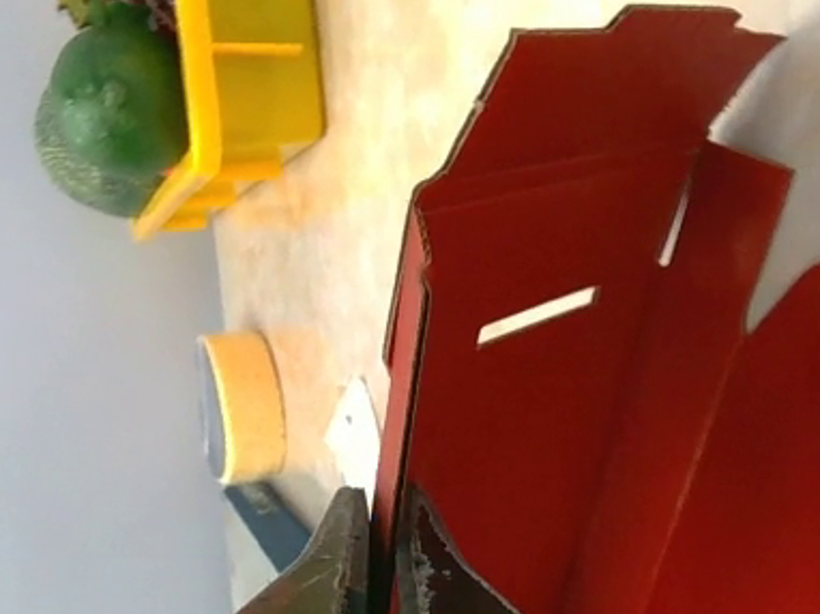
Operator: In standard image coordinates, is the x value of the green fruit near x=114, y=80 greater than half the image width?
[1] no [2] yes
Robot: 1
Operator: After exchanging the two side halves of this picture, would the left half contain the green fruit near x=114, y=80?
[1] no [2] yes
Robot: 1
